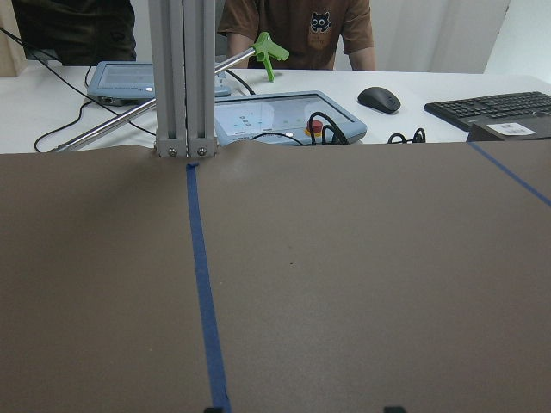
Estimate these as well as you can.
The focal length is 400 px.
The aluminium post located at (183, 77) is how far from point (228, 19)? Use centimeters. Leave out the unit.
98.8

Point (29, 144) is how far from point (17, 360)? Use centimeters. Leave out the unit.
55.3

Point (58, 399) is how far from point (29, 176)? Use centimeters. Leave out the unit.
26.2

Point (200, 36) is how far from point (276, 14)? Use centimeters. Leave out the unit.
95.9

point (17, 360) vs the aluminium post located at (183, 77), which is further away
aluminium post located at (183, 77)

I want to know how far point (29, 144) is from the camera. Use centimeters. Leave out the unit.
68.1

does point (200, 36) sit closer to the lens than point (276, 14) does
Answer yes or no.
yes

